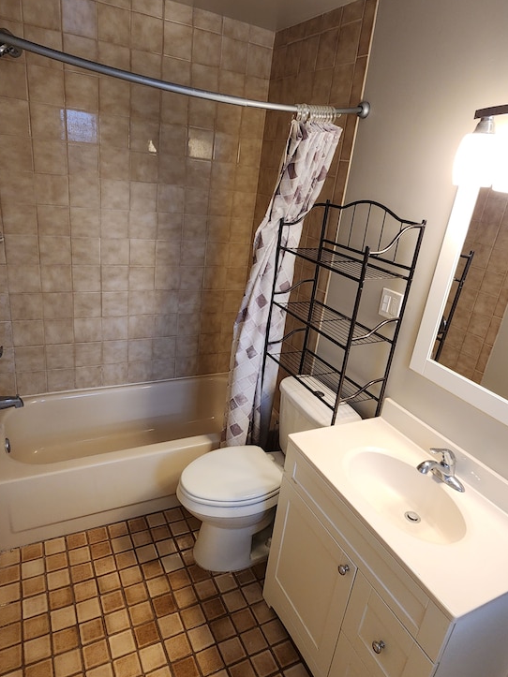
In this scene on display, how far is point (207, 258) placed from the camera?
2632mm

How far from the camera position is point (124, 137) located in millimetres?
2212

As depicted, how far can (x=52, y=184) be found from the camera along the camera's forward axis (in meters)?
2.16

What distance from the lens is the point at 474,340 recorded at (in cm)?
137

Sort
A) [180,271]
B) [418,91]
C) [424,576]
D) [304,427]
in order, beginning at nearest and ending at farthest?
1. [424,576]
2. [418,91]
3. [304,427]
4. [180,271]

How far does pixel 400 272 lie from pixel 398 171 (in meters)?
0.36

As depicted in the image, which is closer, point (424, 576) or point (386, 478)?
point (424, 576)

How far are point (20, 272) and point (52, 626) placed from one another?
1.55 metres

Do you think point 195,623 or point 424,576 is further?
point 195,623

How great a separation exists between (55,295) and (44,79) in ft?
3.20

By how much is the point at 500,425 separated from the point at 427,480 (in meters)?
0.29

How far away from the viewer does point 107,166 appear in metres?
2.23

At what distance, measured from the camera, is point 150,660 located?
159 centimetres

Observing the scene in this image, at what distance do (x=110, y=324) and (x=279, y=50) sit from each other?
1.68 metres

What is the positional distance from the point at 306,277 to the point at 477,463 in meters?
1.12

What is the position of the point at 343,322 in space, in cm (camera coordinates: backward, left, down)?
(-192, -39, -7)

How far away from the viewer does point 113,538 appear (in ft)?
6.77

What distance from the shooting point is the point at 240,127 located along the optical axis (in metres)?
2.43

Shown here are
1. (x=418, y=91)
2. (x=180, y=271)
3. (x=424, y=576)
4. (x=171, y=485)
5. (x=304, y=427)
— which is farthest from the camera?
(x=180, y=271)

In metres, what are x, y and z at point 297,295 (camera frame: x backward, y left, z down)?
(-2.20, -0.22, -0.21)

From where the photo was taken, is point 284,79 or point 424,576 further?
point 284,79

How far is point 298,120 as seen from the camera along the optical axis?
5.41ft

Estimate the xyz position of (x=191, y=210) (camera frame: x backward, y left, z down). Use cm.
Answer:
(-249, 34, -70)
